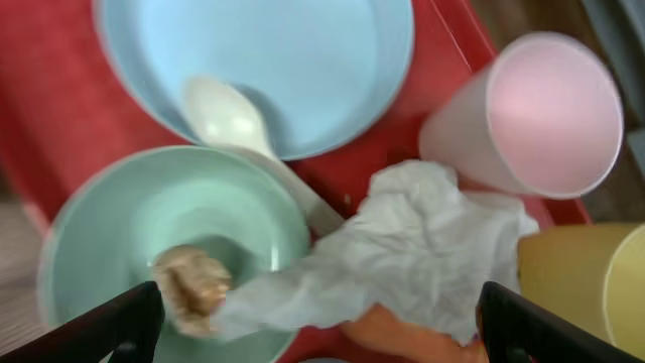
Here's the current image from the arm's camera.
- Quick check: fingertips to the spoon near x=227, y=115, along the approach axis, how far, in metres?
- ~0.103 m
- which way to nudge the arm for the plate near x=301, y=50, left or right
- left
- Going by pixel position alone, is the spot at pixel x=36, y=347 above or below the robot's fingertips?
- below
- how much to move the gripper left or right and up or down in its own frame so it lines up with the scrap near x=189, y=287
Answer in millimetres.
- left by 70 mm / down by 54 mm
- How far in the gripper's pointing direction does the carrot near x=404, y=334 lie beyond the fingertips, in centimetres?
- ~5.7 cm
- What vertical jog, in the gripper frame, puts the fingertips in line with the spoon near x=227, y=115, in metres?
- up by 0.027 m
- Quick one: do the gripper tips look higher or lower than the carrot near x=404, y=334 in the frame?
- higher
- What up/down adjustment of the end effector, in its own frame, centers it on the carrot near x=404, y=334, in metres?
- down by 0.086 m
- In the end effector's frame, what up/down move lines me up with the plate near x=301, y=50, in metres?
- up by 0.055 m
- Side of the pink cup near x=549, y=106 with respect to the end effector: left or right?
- right
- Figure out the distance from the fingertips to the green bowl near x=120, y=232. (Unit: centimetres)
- ~13.4 cm
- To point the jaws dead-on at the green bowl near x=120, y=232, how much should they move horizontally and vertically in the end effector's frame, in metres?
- left by 0.108 m / down by 0.029 m
